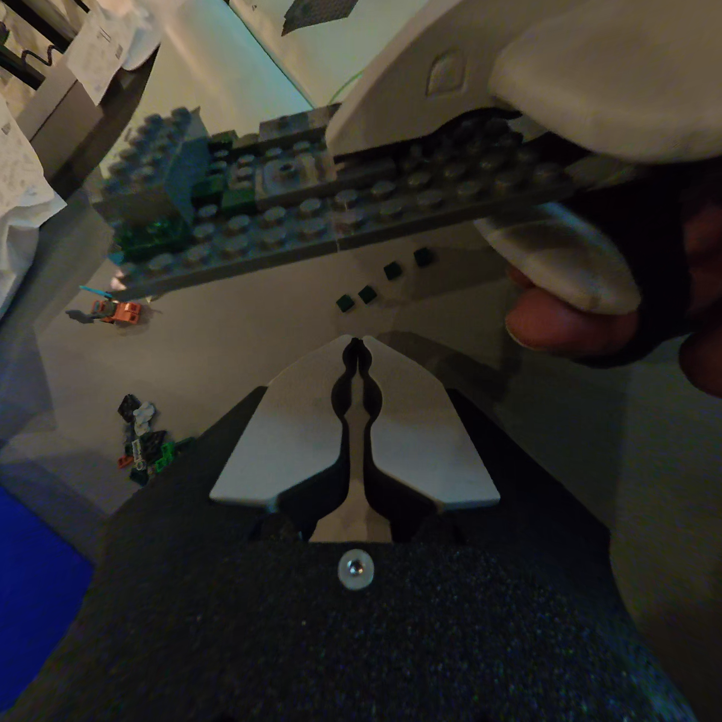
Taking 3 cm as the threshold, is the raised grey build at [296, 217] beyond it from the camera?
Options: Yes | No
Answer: Yes
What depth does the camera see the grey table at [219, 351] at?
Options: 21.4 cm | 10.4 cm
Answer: 21.4 cm
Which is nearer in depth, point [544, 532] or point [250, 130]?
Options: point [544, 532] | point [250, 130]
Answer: point [544, 532]
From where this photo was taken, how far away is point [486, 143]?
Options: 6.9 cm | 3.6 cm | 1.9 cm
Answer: 6.9 cm
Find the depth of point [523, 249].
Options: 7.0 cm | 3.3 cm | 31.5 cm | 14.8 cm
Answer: 7.0 cm
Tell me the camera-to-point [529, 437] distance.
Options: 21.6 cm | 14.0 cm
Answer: 14.0 cm
